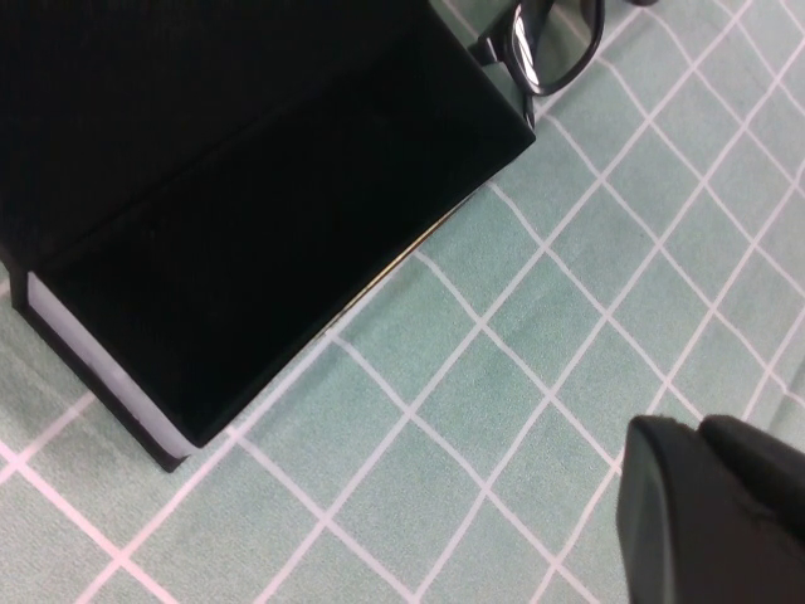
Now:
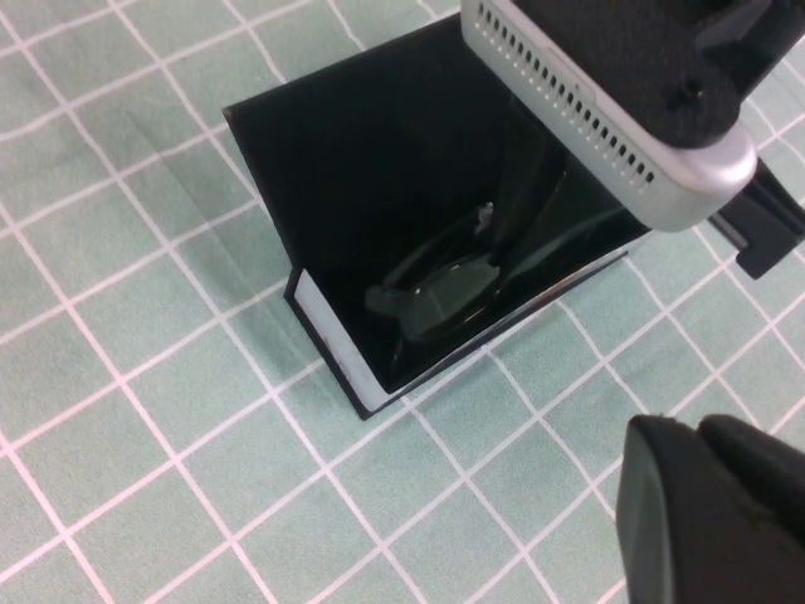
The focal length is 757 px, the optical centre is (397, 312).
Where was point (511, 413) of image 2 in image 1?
[375, 416]
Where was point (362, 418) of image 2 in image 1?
[167, 469]
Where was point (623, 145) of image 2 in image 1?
moved
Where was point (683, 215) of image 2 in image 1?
moved
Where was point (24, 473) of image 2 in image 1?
out of view
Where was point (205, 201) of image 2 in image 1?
out of view
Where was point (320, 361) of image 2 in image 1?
[87, 397]
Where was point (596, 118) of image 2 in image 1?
moved
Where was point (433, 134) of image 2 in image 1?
[214, 31]
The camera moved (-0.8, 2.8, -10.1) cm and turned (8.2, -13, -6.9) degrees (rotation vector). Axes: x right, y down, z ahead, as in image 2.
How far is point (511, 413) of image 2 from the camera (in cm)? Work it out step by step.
Match in image 1: (375, 416)
Lens distortion: small
Without the rotation = (375, 416) rotated by (-8.2, 13, 6.9) degrees = (531, 540)
Parallax in y = 540 − 413 = 127 px
Pixels from centre = 540 − 312 = 228 px
Depth = (focal length × move down − pixels from centre × move ahead) / parallax = (757 × 2.8 − 228 × (-10.1)) / 127 = (2119.6 − (-2302.8)) / 127 = 4422.4 / 127 = 34.8 cm
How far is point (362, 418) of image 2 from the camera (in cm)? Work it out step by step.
Match in image 1: (167, 469)
Lens distortion: small
Without the rotation = (167, 469) rotated by (-8.2, 13, 6.9) degrees = (317, 558)
Parallax in y = 558 − 418 = 140 px
Pixels from centre = 558 − 312 = 246 px
Depth = (focal length × move down − pixels from centre × move ahead) / parallax = (757 × 2.8 − 246 × (-10.1)) / 140 = (2119.6 − (-2484.6)) / 140 = 4604.2 / 140 = 32.9 cm
